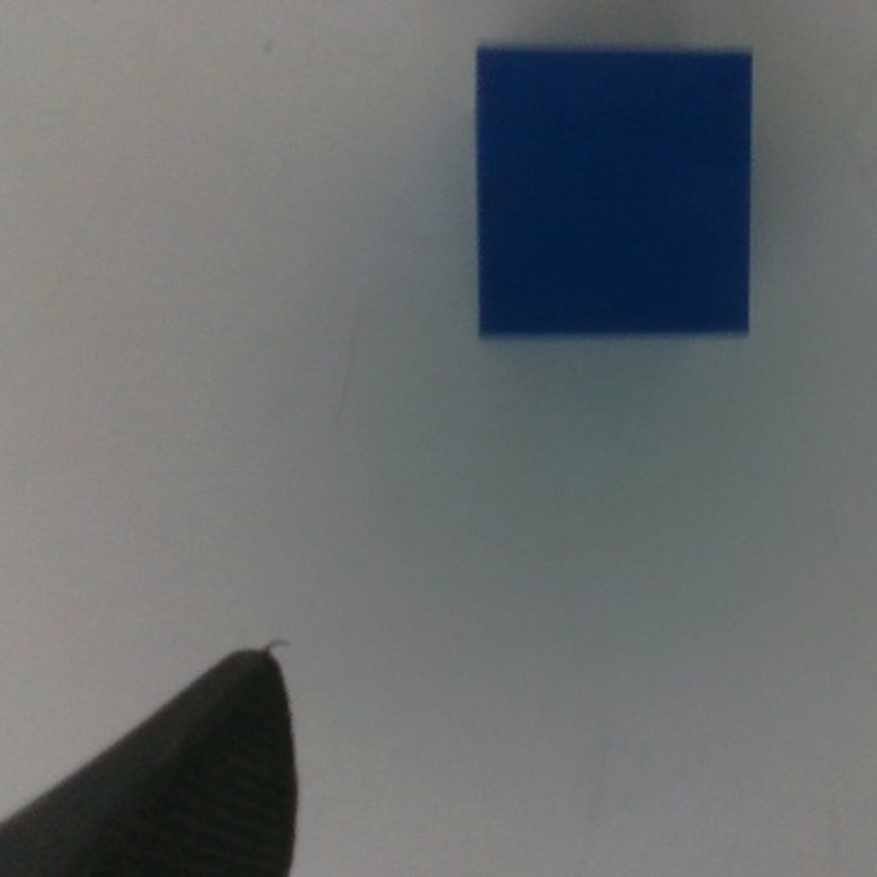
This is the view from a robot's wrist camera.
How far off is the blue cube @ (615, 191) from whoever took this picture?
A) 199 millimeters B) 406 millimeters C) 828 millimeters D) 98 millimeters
A
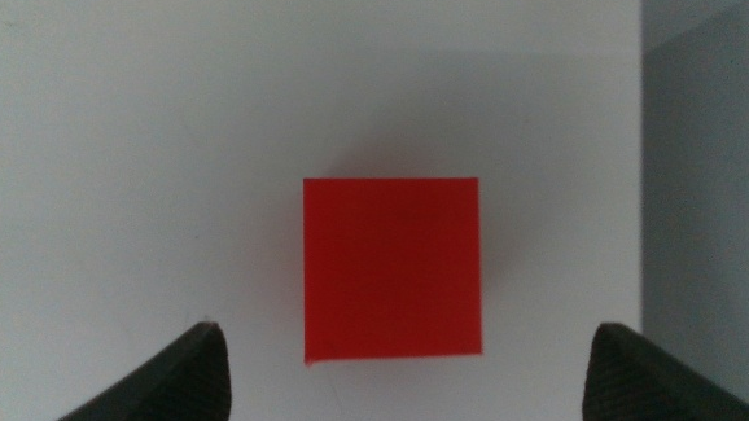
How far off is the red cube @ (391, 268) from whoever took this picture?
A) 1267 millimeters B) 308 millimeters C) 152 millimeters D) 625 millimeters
C
